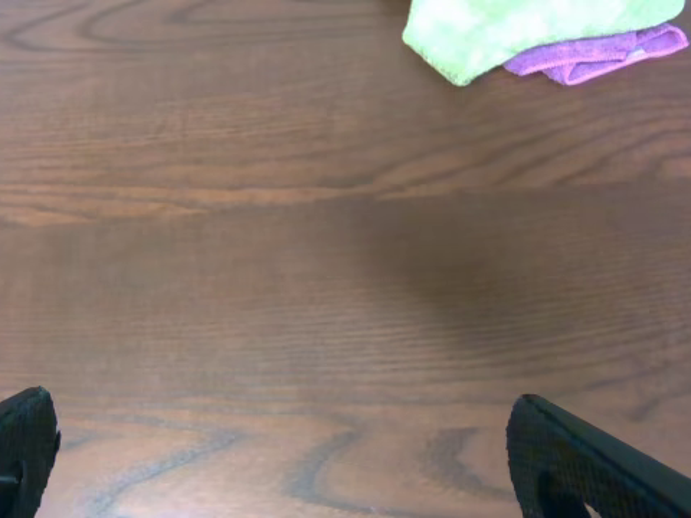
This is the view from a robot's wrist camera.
**What movement along the gripper's own three axes takes its tips to the cloth at (579,59), in cm? Reply in plain English.**
25.4 centimetres right, 6.1 centimetres up and 35.6 centimetres forward to reach the cloth at (579,59).

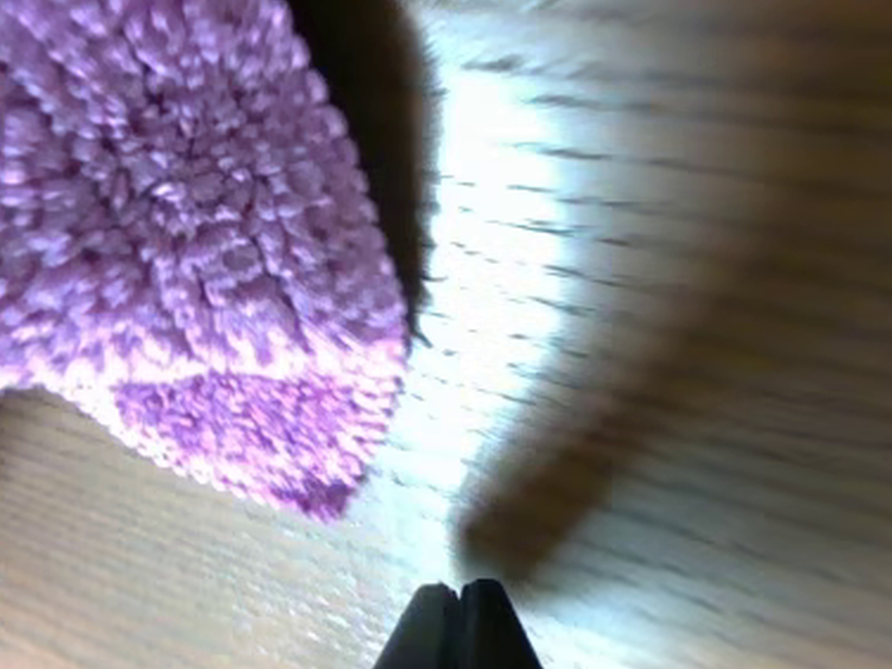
**What movement along the gripper's own three axes takes its tips to the cloth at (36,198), in cm? Reply in plain English.**
3.5 centimetres left, 5.6 centimetres up and 0.7 centimetres back to reach the cloth.

